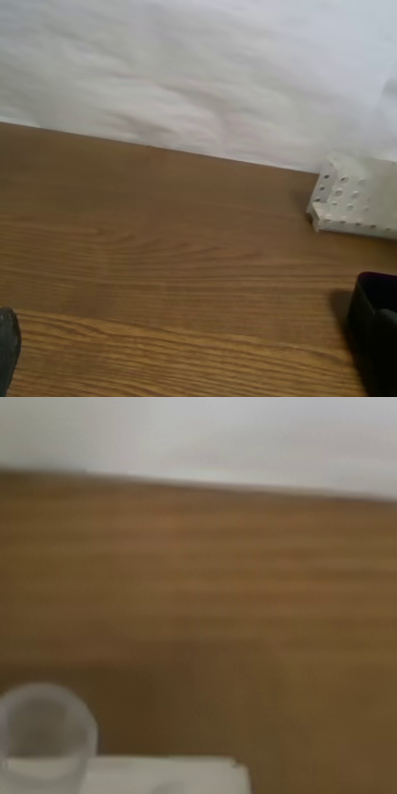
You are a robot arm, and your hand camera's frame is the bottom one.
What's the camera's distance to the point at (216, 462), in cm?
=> It's about 32.0 cm away.
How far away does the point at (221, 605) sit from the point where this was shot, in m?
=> It's roughly 0.304 m from the lens.
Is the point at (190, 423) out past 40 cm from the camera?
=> Nope.
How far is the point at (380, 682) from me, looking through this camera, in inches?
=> I'd estimate 12.1 in.
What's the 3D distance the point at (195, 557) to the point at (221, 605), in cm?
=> About 2.1 cm apart.
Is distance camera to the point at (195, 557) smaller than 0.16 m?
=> Nope.
